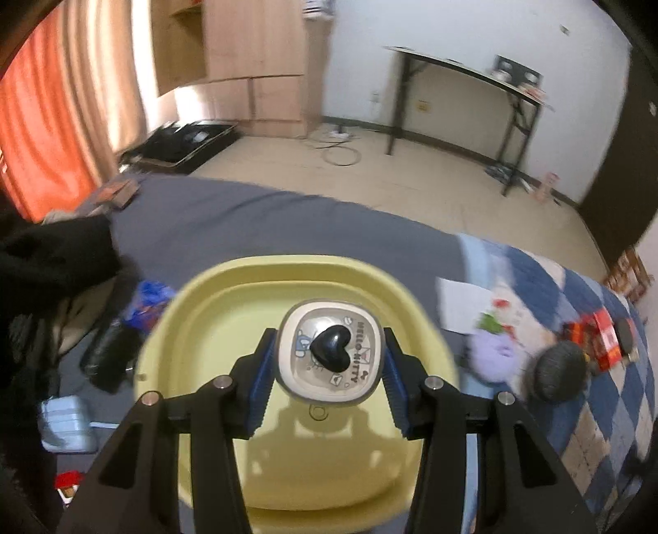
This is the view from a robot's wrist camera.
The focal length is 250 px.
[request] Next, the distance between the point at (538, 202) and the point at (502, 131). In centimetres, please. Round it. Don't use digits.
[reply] Sixty-eight centimetres.
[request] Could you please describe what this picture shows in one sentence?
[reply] A black gripper holds a small silver and white item above a pale yellow tray on a bed, with assorted belongings around it and a desk and wooden cabinet in the background.
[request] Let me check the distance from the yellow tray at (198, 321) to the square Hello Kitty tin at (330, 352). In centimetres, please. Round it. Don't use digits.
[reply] Eighteen centimetres.
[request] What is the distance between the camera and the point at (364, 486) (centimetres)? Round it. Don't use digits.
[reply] Fifteen centimetres.
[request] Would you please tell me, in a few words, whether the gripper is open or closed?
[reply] Closed around an object
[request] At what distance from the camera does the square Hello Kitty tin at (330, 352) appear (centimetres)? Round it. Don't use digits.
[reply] Nine centimetres.
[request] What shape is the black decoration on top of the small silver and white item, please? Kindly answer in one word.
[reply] Heart
